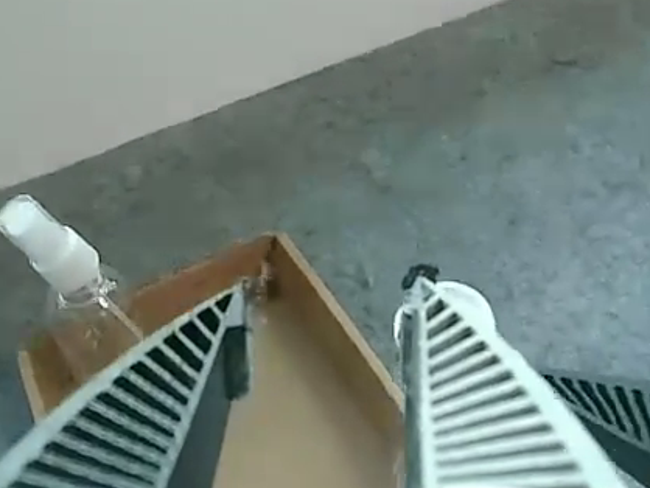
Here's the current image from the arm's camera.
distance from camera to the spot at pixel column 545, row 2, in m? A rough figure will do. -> 0.58 m
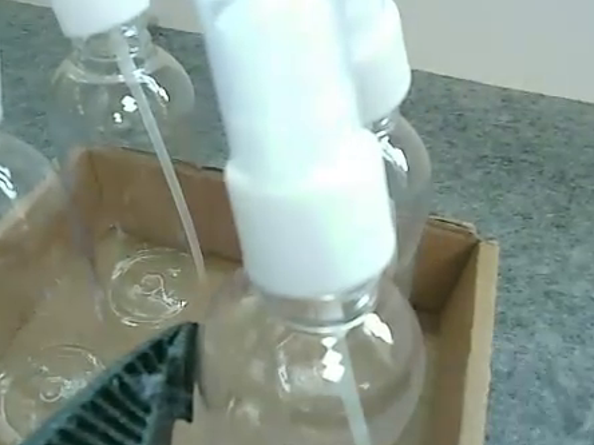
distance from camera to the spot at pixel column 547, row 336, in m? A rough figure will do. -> 0.22 m
